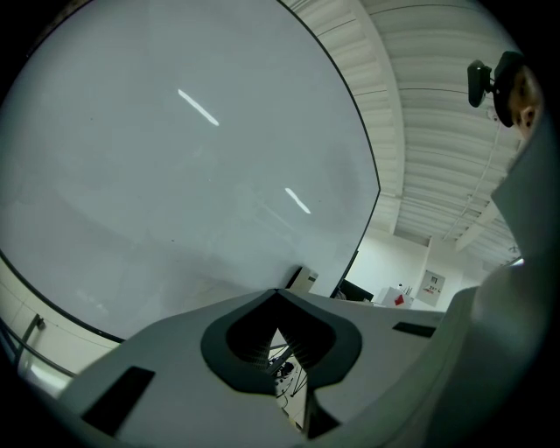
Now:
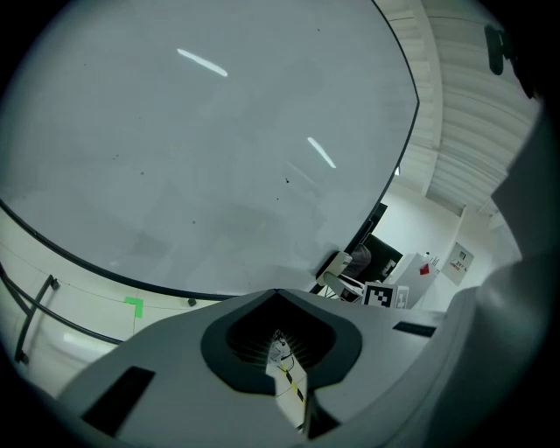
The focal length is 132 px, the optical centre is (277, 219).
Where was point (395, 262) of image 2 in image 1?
[369, 299]
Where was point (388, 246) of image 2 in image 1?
[359, 288]
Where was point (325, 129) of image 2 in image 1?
[312, 261]
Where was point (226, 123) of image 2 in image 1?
[271, 279]
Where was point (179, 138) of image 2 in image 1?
[251, 289]
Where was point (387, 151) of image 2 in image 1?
[349, 246]
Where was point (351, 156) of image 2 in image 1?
[325, 264]
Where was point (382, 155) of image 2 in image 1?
[346, 250]
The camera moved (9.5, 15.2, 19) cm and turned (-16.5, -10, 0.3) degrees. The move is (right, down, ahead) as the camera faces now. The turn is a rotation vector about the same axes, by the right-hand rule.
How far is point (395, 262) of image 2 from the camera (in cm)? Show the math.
In image 1: (369, 299)
Lens distortion: too large to triangulate
Depth ~ 94.0 cm
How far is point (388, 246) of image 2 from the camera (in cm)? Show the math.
In image 1: (359, 288)
Lens distortion: too large to triangulate
Depth ~ 100.1 cm
